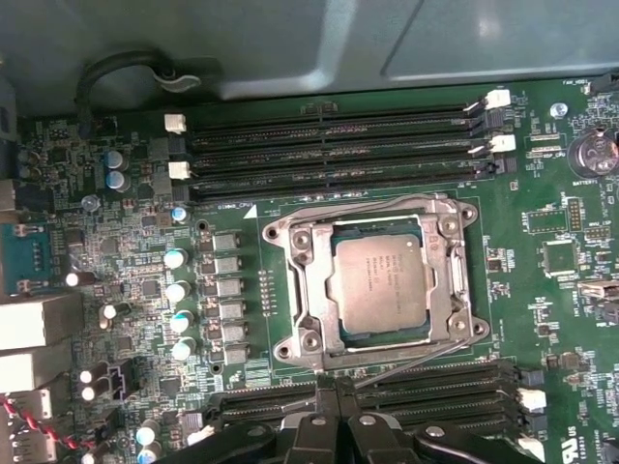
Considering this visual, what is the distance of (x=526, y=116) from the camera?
0.615 ft

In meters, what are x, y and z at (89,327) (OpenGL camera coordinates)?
(-0.101, -0.042, -0.174)

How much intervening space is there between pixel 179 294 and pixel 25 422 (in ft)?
0.263

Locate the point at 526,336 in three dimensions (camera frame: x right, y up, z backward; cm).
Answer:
(10.6, -4.9, -18.5)

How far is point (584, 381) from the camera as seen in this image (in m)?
0.186

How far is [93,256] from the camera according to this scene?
17.5 cm

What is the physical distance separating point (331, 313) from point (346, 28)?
0.114 m

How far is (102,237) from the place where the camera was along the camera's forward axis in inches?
6.89

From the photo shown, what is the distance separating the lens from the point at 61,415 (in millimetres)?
164

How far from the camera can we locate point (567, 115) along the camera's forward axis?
189mm

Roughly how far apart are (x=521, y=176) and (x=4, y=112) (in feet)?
0.722

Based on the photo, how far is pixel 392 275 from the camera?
173 mm

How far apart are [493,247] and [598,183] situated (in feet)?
0.209

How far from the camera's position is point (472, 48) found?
155 millimetres

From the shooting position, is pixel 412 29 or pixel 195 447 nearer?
pixel 195 447

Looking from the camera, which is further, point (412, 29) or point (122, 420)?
point (122, 420)

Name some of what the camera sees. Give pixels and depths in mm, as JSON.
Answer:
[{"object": "thin locking lever", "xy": [411, 363], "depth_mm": 180}, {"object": "cpu cover", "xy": [309, 280], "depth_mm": 174}, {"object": "motherboard", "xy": [116, 280], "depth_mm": 175}]
